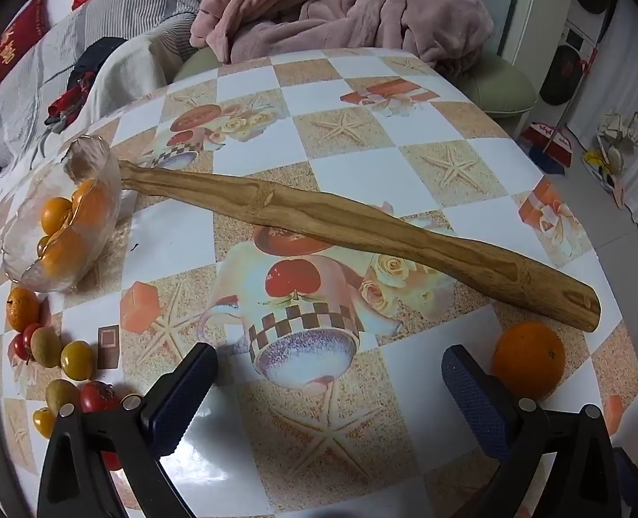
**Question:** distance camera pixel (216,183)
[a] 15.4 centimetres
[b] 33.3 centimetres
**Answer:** [a] 15.4 centimetres

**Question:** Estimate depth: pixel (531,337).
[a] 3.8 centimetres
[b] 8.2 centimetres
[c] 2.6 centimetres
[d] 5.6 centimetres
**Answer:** [b] 8.2 centimetres

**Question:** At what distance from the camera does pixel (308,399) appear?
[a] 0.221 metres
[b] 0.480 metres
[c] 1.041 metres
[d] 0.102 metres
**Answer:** [d] 0.102 metres

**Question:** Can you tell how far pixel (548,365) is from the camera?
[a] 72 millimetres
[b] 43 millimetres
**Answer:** [a] 72 millimetres

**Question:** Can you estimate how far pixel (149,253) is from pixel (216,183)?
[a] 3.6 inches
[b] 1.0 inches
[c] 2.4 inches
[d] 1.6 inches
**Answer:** [c] 2.4 inches

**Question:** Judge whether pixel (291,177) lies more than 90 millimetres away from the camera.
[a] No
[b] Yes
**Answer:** [b] Yes

